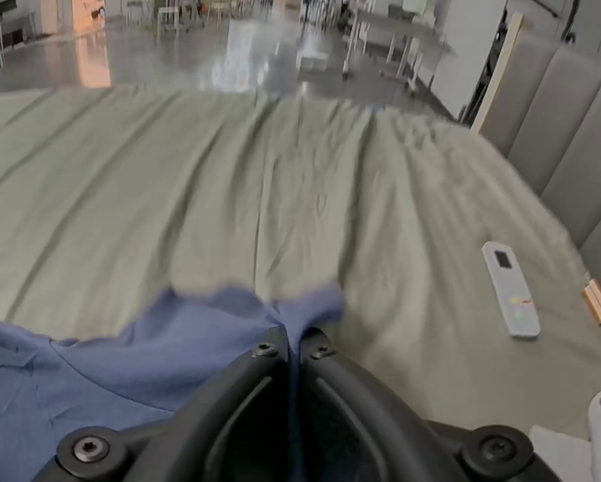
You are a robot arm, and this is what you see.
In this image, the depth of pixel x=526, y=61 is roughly 0.48m.
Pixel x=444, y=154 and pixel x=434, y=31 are 2.74m apart.
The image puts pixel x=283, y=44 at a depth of 3.45m.
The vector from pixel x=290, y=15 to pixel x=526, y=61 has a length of 6.28m.
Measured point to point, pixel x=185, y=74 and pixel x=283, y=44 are 1.97m apart.
